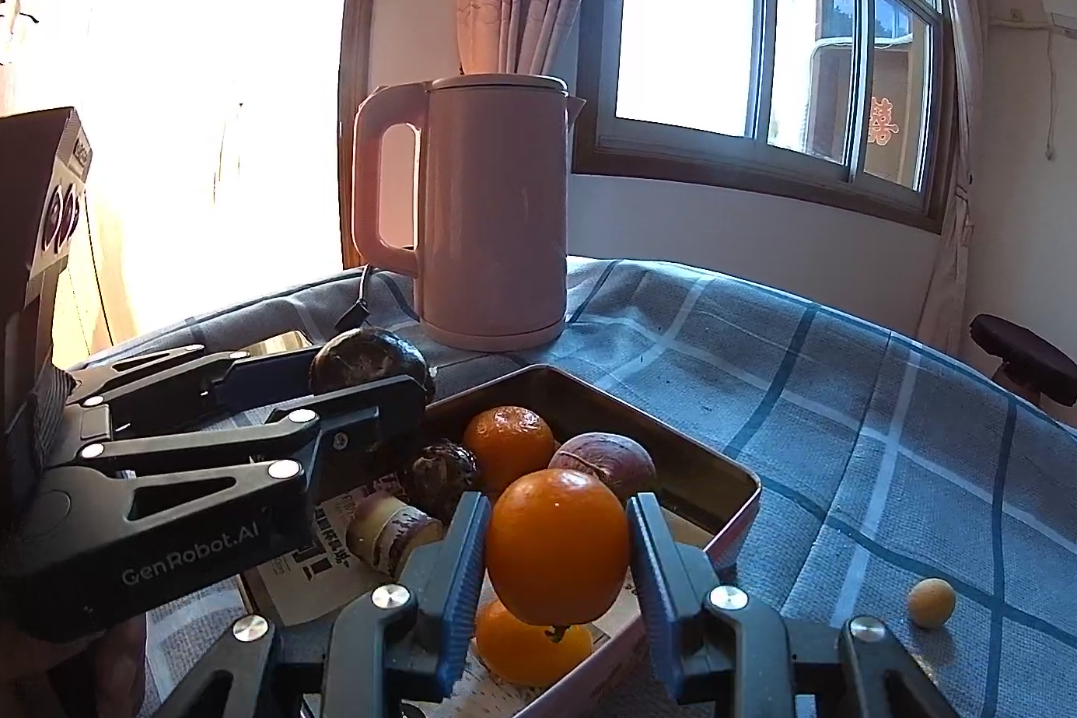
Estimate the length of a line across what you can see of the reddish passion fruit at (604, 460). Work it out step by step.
True span ≈ 4.4 cm
Endpoints: (567, 442), (655, 485)
Span in the image = √((655 - 567)² + (485 - 442)²) = 98 px
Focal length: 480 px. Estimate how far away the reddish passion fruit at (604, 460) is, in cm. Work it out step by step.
Depth = focal length × true span / span in the image = 480 × 4.4 / 98 = 21.6 cm
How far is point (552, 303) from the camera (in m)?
0.41
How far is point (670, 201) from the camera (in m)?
1.20
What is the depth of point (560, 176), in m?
0.37
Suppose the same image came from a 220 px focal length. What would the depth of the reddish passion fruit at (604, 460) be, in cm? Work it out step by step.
Depth = focal length × true span / span in the image = 220 × 4.4 / 98 = 9.9 cm
